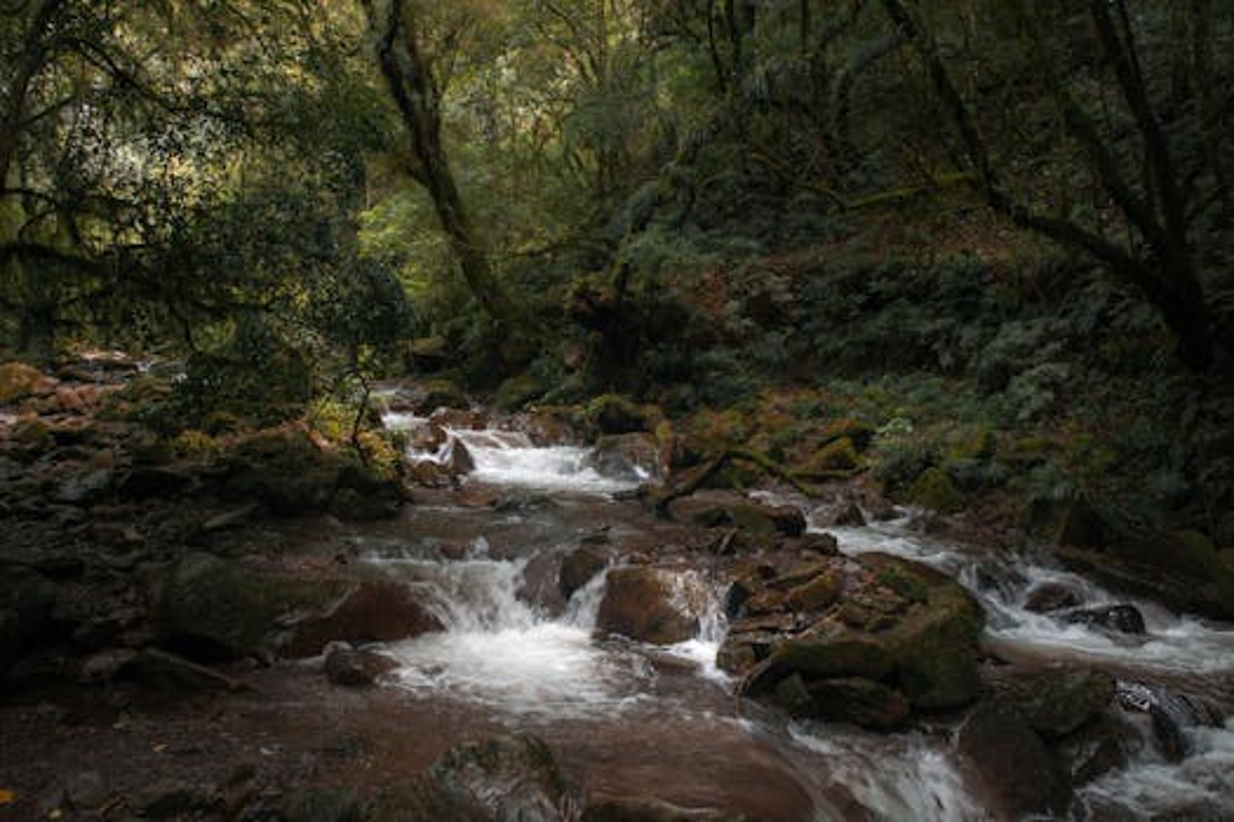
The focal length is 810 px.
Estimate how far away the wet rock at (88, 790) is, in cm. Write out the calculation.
Edge pixels: (60, 795), (115, 795)
Real span ≈ 26.9 cm
Span in the image = 115 − 60 = 55 px
Depth = focal length × real span ÷ span in the image = 810 × 26.9 ÷ 55 = 396.2 cm
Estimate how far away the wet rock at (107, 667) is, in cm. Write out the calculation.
Edge pixels: (78, 676), (137, 653)
Real span ≈ 40.9 cm
Span in the image = √((137 − 78)² + (676 − 653)²) = 63 px
Depth = focal length × real span ÷ span in the image = 810 × 40.9 ÷ 63 = 525.9 cm
